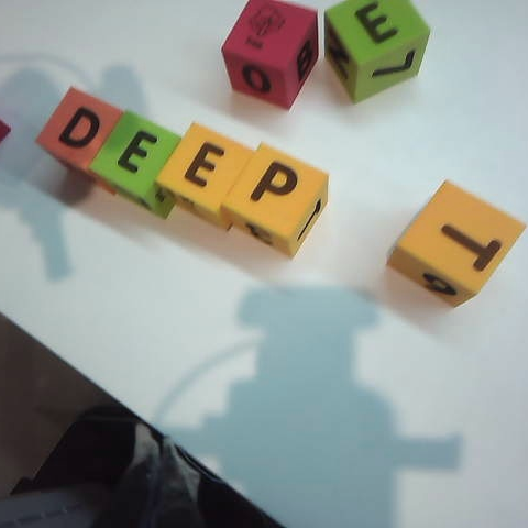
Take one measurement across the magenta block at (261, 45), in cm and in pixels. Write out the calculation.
Actual size ≈ 7.0 cm
Opposite edges: (229, 34), (314, 64)
Size in the image = √((314 − 229)² + (64 − 34)²) = 90 px
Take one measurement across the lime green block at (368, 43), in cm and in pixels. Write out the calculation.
Actual size ≈ 7.0 cm
Opposite edges: (329, 61), (422, 19)
Size in the image = √((422 − 329)² + (61 − 19)²) = 102 px
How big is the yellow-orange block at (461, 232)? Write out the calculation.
Actual size ≈ 6.0 cm
Opposite edges: (424, 286), (484, 201)
Size in the image = √((484 − 424)² + (286 − 201)²) = 104 px
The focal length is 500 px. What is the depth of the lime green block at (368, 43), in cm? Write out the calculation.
Distance = focal length × actual size / size in the image = 500 × 7.0 / 102 = 34.3 cm
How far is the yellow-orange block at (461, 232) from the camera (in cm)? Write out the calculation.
Distance = focal length × actual size / size in the image = 500 × 6.0 / 104 = 28.8 cm
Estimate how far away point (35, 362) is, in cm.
120.8
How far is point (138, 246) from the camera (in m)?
0.384
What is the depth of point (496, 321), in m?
0.316
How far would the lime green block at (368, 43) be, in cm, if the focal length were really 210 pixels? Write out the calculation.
Distance = focal length × actual size / size in the image = 210 × 7.0 / 102 = 14.4 cm
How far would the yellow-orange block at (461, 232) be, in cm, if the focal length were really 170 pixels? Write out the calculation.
Distance = focal length × actual size / size in the image = 170 × 6.0 / 104 = 9.8 cm
